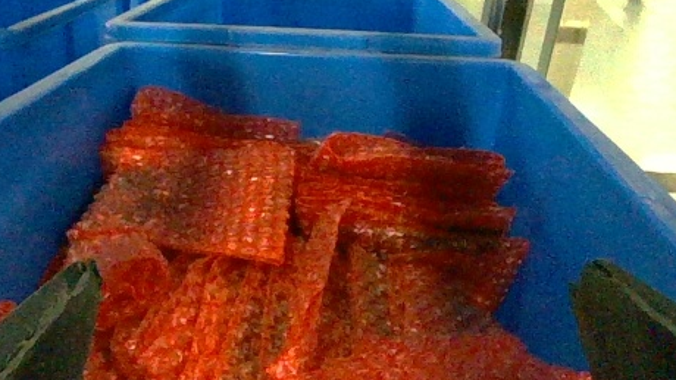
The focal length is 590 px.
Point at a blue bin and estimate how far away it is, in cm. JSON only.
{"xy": [234, 11], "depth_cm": 91.4}
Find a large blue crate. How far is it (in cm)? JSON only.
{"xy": [15, 52], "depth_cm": 54.9}
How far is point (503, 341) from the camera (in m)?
0.260
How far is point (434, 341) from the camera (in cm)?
26.3
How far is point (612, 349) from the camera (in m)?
0.091
